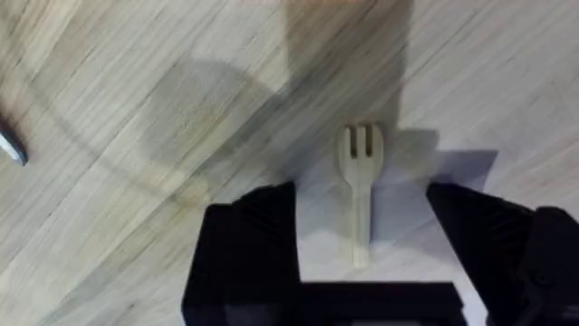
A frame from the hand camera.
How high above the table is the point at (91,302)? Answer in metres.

0.000 meters.

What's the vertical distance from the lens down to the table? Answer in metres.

0.167 meters.

